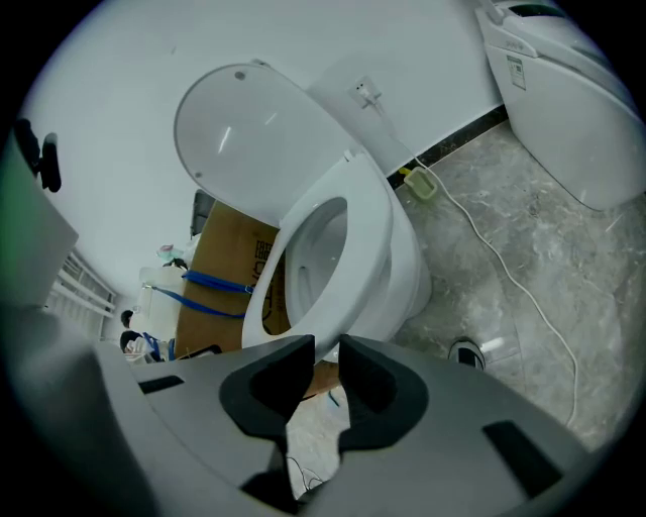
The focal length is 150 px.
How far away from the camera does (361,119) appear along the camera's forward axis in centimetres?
42.4

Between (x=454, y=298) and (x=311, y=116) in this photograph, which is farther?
(x=454, y=298)

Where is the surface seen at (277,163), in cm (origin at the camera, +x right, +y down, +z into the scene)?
(-11.6, -23.3, 32.8)

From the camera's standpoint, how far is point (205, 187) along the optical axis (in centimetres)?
35.4

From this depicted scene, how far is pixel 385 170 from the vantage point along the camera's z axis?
61.4 centimetres

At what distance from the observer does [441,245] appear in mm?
485

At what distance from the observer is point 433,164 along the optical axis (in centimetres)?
56.5

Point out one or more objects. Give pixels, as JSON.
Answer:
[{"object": "thin white cable", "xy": [505, 273]}]

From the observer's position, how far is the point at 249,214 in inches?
17.77

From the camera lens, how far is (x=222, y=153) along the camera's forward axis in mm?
289

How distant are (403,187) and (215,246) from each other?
837 mm

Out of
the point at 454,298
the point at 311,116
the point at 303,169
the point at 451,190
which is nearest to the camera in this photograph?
the point at 311,116

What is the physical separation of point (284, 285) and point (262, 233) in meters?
0.23

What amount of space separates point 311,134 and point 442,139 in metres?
0.62

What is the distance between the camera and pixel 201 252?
0.38m

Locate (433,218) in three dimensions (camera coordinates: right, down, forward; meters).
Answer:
(0.438, -0.160, 0.529)

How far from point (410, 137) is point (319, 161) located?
46.6 centimetres

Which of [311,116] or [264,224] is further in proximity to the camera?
[264,224]
